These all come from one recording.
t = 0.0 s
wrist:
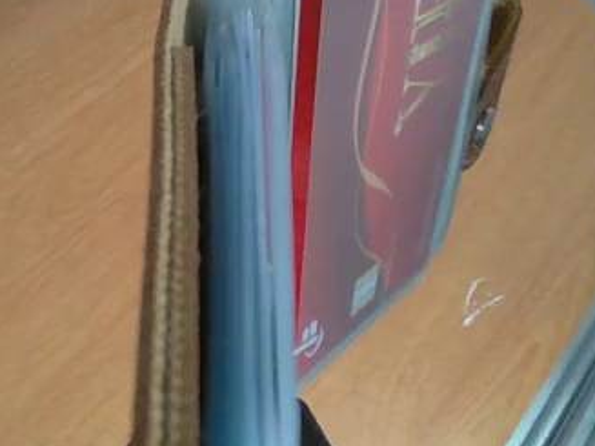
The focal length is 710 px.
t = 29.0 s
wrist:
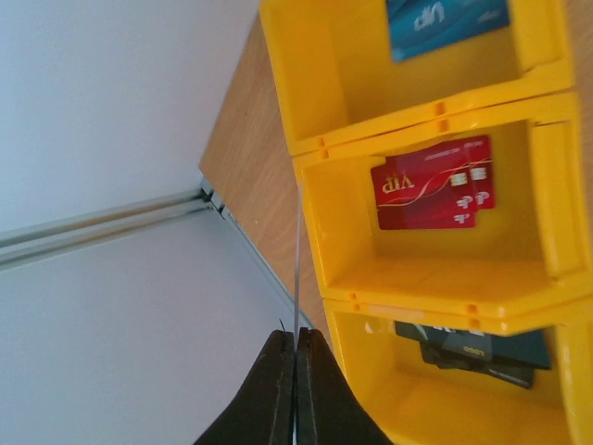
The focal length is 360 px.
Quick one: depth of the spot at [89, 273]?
17.1 in

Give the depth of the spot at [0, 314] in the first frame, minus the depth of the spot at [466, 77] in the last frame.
6.6 in

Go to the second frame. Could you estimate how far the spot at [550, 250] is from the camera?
8.4 in

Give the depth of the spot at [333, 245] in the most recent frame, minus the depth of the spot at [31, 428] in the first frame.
-4.4 in

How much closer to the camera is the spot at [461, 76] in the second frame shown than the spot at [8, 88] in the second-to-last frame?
8.5 in

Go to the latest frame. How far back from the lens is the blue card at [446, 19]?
10.1 in

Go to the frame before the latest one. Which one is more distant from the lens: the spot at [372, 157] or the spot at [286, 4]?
The spot at [372, 157]

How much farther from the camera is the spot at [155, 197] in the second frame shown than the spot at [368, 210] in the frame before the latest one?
15.4 in

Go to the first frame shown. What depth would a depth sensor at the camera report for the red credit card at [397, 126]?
4.8 in

